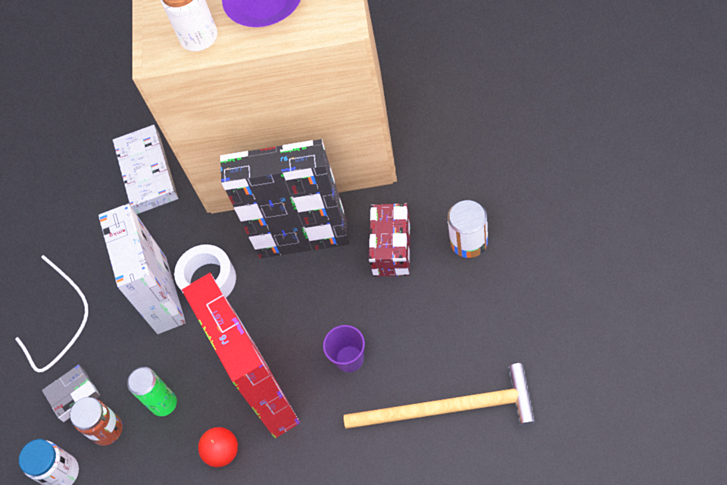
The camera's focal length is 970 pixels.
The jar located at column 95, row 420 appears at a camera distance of 1.74 meters.
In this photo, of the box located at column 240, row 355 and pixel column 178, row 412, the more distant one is pixel column 178, row 412.
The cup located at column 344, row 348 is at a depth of 1.86 meters.
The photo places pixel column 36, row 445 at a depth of 1.73 meters.
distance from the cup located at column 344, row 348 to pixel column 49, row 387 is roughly 0.58 meters
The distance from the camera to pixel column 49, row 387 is 1.88 meters.
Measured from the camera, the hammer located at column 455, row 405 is 1.76 meters away.
